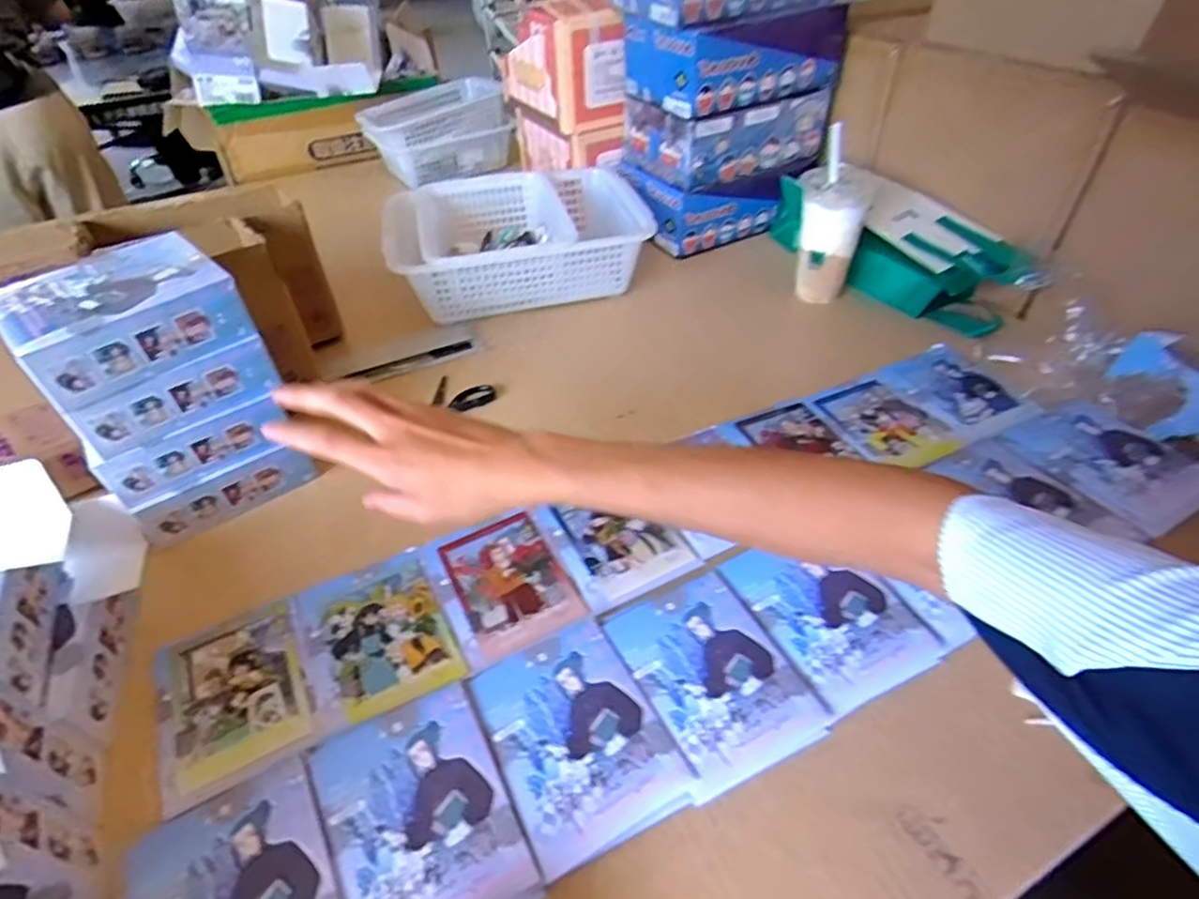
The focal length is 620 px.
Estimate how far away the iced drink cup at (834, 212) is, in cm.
79.6
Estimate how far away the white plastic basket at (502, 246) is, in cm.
89.3
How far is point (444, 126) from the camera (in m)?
1.122
